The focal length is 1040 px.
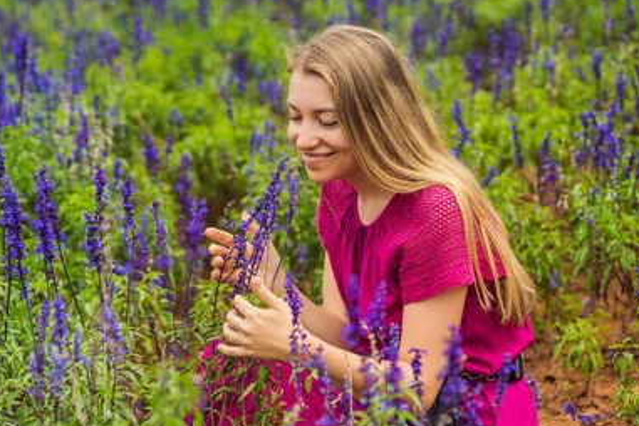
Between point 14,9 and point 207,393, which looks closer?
point 207,393

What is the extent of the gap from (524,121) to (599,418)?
1.89 m

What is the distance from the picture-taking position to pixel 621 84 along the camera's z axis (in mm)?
5178

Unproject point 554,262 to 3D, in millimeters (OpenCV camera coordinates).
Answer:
(1013, 213, 4470)

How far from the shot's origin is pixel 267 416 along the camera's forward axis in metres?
2.91

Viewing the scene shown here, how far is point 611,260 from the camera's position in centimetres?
432

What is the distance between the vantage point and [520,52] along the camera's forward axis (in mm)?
6979

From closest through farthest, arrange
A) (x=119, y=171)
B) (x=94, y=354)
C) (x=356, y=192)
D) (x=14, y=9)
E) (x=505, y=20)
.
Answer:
(x=94, y=354)
(x=356, y=192)
(x=119, y=171)
(x=505, y=20)
(x=14, y=9)

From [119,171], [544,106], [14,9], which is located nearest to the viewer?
[119,171]

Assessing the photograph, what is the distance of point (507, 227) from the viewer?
4538 mm

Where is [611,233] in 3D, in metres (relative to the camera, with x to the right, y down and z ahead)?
(1.19, 0.09, 4.24)

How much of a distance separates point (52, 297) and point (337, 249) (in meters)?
1.05

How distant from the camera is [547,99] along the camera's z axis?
5936 mm

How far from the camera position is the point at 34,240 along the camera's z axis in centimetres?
437

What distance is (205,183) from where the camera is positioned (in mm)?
5639

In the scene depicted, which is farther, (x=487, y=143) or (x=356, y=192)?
(x=487, y=143)

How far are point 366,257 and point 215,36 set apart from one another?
178 inches

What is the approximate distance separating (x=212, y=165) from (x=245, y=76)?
1412mm

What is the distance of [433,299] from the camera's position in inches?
119

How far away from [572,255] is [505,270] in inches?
52.4

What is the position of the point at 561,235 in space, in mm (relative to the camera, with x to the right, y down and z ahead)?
(1071, 100, 4599)

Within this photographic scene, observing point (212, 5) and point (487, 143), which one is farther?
point (212, 5)

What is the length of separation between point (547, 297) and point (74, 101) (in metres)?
2.66
